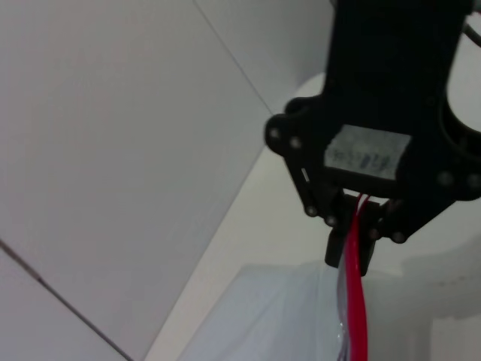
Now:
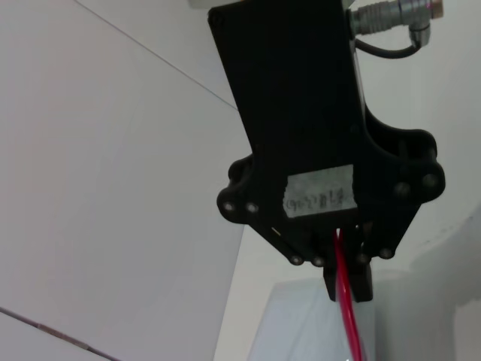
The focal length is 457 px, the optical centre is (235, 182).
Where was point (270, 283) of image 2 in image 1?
[243, 263]
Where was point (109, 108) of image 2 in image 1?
[139, 36]
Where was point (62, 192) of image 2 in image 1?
[67, 101]
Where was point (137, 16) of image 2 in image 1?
out of view
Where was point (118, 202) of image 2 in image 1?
[118, 133]
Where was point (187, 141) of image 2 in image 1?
[202, 99]
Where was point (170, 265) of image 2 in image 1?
[148, 213]
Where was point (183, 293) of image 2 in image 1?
[151, 244]
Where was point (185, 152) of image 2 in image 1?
[197, 108]
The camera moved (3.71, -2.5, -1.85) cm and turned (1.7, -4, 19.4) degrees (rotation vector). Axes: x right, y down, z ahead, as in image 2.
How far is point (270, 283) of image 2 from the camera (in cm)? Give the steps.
In image 1: (243, 263)
Lens distortion: small
Without the rotation = (243, 263) rotated by (-1.7, 4, -19.4) degrees = (304, 265)
Parallax in x = 304 − 270 = 34 px
Pixels from centre = 304 − 235 = 69 px
Depth = (focal length × move right − pixels from centre × move ahead) ÷ parallax = (457 × 3.71 − 69 × (-1.85)) ÷ 34 = (1695.47 − (-127.65)) ÷ 34 = 1823.12 ÷ 34 = 53.6 cm
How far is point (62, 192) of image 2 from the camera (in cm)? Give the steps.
In image 1: (67, 101)
Lens distortion: small
Without the rotation = (67, 101) rotated by (-1.7, 4, -19.4) degrees = (88, 170)
Parallax in x = 88 − 62 = 26 px
Pixels from centre = 88 − 235 = -147 px
Depth = (focal length × move right − pixels from centre × move ahead) ÷ parallax = (457 × 3.71 − (-147) × (-1.85)) ÷ 26 = (1695.47 − 271.95) ÷ 26 = 1423.52 ÷ 26 = 54.8 cm
